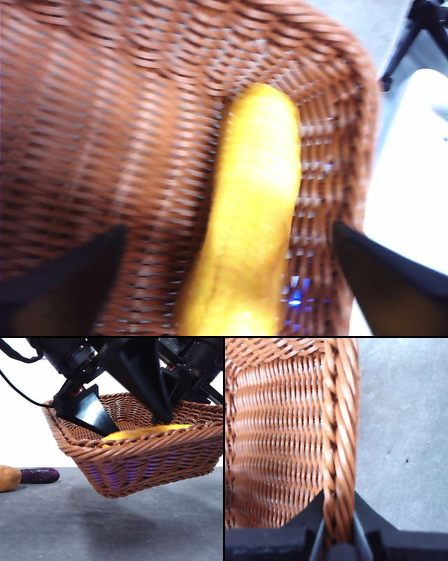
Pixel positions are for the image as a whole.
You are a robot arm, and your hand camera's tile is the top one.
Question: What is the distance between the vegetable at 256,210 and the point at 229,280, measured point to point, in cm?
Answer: Approx. 2.9 cm

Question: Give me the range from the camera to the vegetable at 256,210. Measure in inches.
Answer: Approx. 5.1 in

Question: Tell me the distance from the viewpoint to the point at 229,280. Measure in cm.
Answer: Approx. 12.1 cm

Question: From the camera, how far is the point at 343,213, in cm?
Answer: Approx. 14.1 cm

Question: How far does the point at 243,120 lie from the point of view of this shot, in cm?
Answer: Approx. 14.7 cm

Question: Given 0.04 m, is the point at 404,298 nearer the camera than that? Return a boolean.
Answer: False

